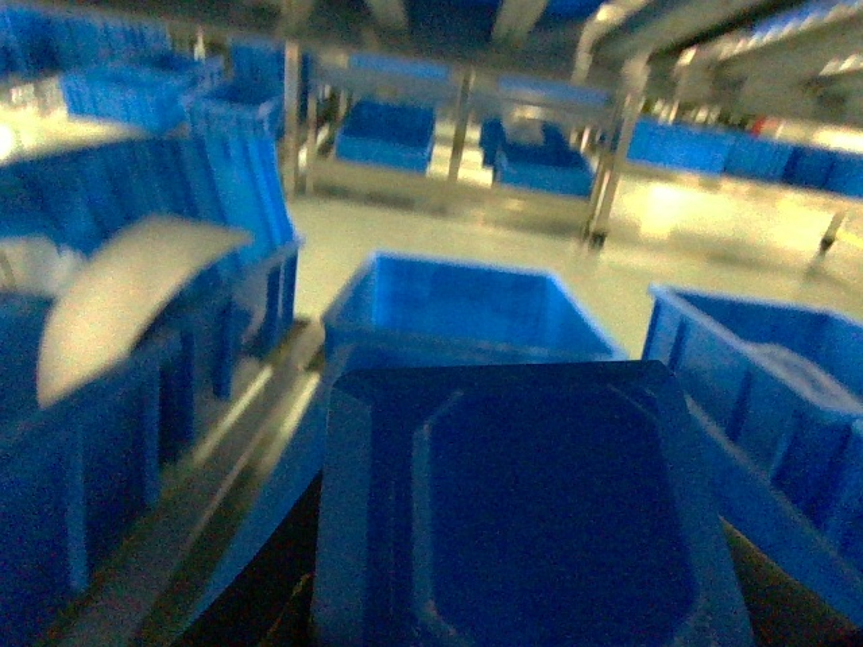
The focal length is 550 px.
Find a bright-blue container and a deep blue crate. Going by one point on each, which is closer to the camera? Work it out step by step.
Bright-blue container: pixel (433, 306), depth: about 94.2 cm
Deep blue crate: pixel (654, 573), depth: about 5.9 cm
Comparison: 5.9 < 94.2
Closer: deep blue crate
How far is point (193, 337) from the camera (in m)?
0.514
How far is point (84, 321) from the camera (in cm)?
42.2
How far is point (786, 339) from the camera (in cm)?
95.7
